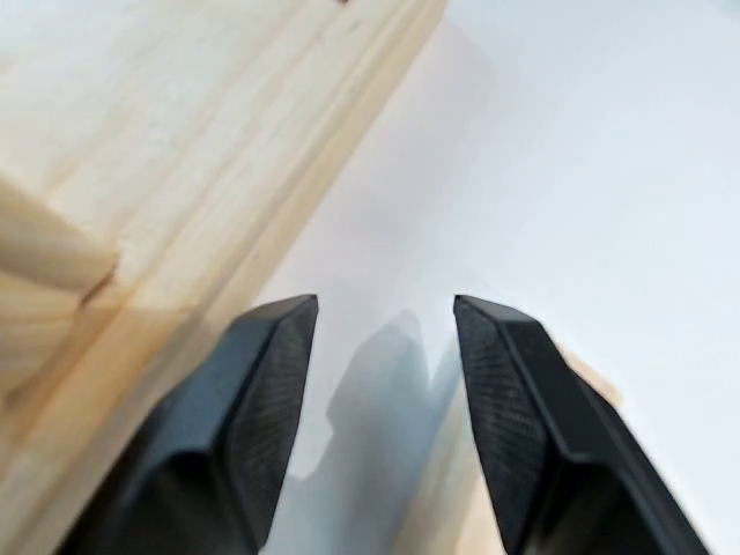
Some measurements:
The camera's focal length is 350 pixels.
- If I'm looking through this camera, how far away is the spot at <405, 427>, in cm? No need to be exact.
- About 10 centimeters.
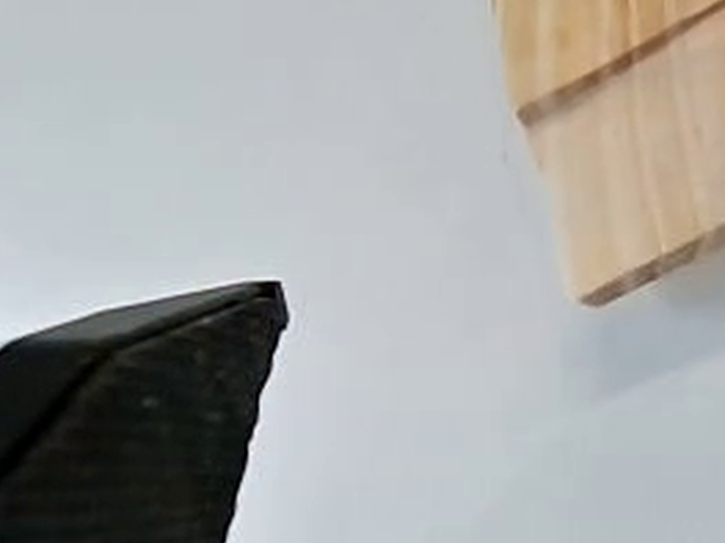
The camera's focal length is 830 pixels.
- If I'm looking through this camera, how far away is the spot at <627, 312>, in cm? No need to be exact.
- About 11 centimeters.
